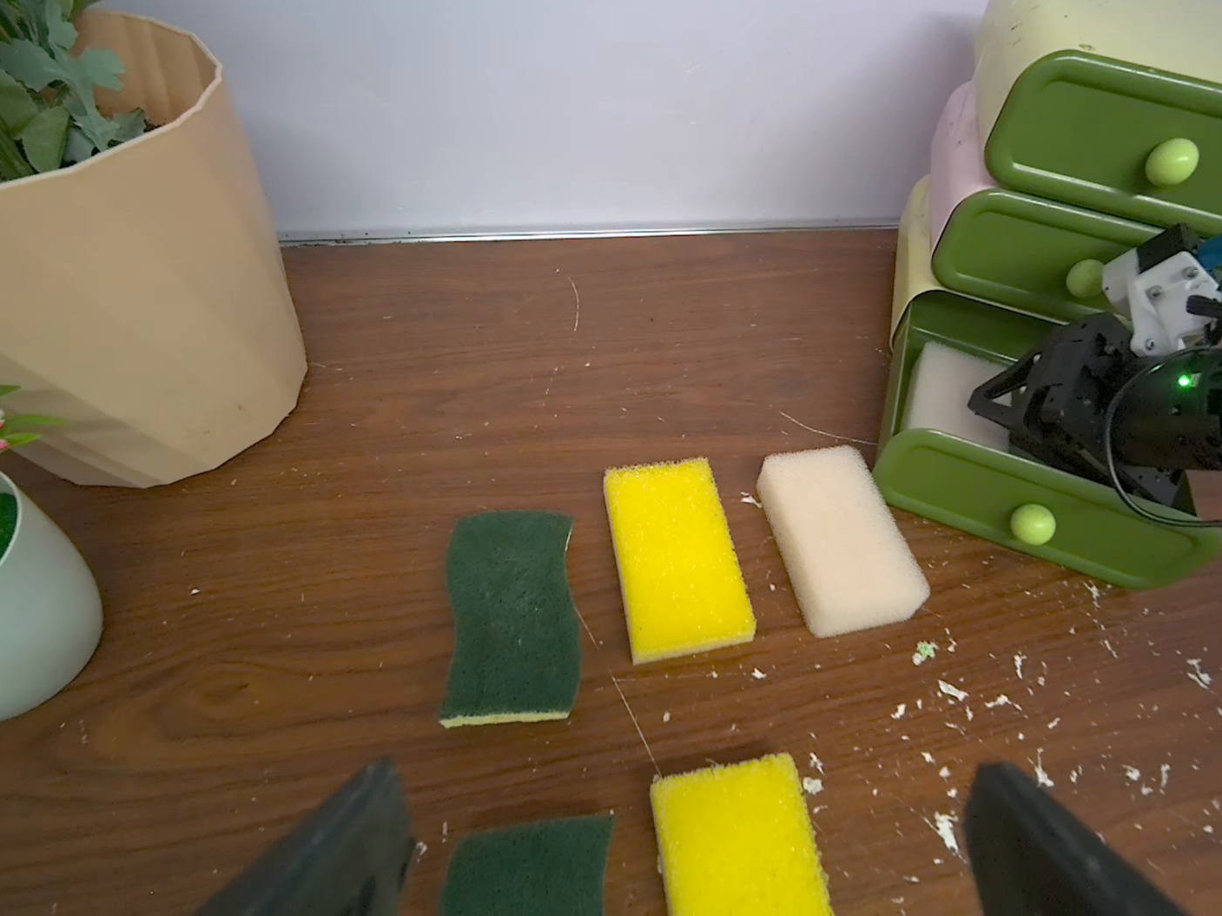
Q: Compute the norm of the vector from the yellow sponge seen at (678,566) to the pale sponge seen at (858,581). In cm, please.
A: Somewhere around 10.6 cm.
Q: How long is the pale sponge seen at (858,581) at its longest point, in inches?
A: Estimated 4.4 in.
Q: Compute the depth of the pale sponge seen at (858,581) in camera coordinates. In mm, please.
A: Close to 344 mm.
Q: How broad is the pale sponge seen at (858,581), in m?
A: It measures about 0.076 m.
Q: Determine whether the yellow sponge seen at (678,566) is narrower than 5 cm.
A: No
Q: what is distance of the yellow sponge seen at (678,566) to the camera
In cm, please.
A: Maybe 34.1 cm.
